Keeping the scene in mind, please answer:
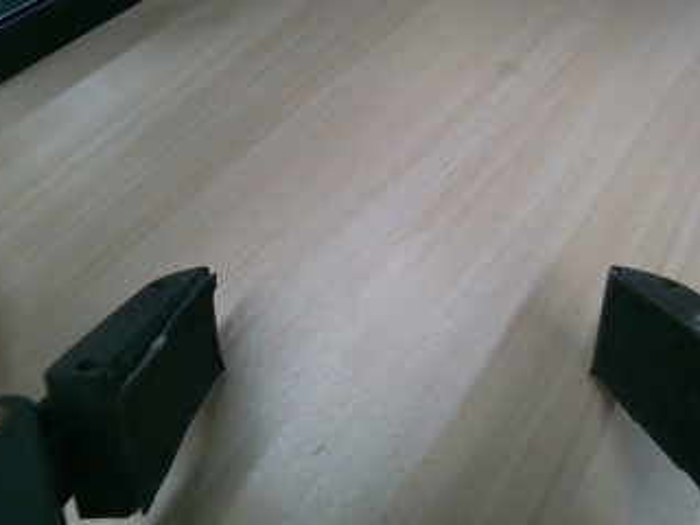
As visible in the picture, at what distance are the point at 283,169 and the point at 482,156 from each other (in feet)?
0.18

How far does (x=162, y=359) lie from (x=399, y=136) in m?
0.09

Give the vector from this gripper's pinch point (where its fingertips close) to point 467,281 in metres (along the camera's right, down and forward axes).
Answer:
(0.015, -0.003, -0.003)

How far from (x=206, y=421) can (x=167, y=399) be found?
27 mm

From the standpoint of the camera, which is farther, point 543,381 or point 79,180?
point 79,180

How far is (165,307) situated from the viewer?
7.5 centimetres

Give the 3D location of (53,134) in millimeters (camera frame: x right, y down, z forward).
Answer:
(-83, -36, 134)

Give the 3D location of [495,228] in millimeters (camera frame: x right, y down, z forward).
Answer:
(36, -8, 117)

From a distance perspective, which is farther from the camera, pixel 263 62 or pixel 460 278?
pixel 263 62

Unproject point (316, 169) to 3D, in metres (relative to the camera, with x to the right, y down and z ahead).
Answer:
(-0.009, -0.025, 0.127)

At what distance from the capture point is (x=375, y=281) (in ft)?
0.36

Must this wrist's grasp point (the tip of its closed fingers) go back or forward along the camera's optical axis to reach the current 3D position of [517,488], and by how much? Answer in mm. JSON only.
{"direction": "back", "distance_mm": 24}

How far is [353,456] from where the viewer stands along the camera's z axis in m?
0.09

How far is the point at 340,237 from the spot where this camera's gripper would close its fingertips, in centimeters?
2.1

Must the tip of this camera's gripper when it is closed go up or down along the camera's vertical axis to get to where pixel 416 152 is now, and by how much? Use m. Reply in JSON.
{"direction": "up", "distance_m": 0.038}

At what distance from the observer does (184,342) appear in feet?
0.26

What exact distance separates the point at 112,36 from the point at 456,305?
138 millimetres

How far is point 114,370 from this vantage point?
6.1cm

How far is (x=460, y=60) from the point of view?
0.481ft

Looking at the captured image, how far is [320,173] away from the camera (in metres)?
0.13

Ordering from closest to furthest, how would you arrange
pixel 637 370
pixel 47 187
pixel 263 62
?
pixel 637 370
pixel 47 187
pixel 263 62

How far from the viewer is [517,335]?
0.10m

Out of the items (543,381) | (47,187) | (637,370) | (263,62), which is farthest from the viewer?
(263,62)

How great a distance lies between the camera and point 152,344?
0.227 ft

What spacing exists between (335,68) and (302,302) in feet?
0.26

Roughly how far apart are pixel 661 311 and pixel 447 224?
2.25 inches

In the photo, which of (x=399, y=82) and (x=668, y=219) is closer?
(x=668, y=219)
